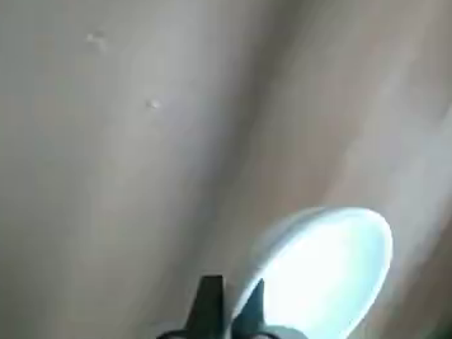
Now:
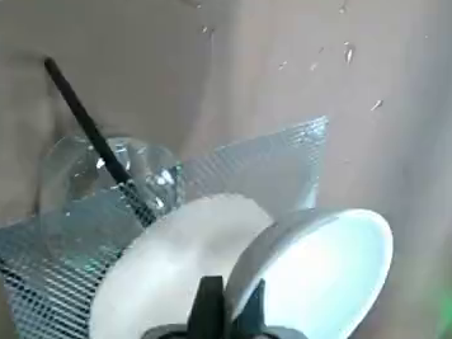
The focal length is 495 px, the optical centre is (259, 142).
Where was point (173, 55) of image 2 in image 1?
out of view
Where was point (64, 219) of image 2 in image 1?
out of view
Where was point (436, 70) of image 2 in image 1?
[225, 79]
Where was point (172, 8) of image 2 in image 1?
out of view
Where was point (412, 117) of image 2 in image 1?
[195, 126]
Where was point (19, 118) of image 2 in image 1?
out of view
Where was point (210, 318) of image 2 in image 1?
on the gripper
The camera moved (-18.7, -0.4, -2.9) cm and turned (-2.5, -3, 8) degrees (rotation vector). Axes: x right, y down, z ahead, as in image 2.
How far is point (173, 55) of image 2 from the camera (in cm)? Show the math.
Match in image 1: out of view, so can't triangulate
Depth by eye ≈ 29.5 cm
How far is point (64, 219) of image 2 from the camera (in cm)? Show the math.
Match in image 1: out of view, so can't triangulate
Depth by eye ≈ 14.6 cm
